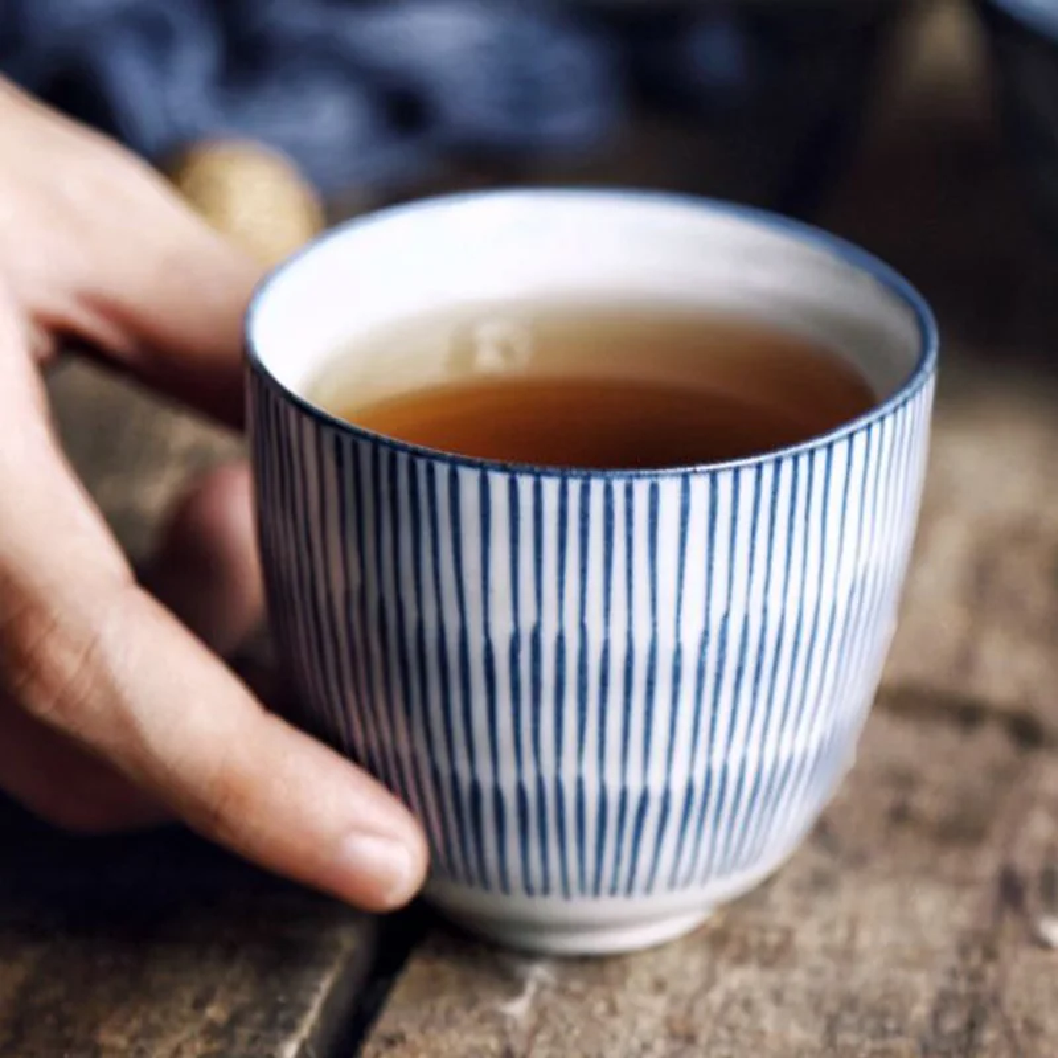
Query: Find the distance between the amber tea at (593, 386) and the cup foot at (582, 934). Measure in meters.
Result: 0.071
Query: Which one is more distant from the lens: the ceramic teacup or the blue glazed rim at (603, 193)?
Result: blue glazed rim
Query: Roughly how far is the ceramic teacup at (586, 587) from the blue glazed rim at (603, 193) in the actual scene? Measure in meters.
Result: 0.079
Query: Tell me how far into the scene the cup foot sits, measured from the camera. Measure in meters.
Result: 0.347
Query: Depth to the amber tea, please. Measure in meters.
Result: 0.362
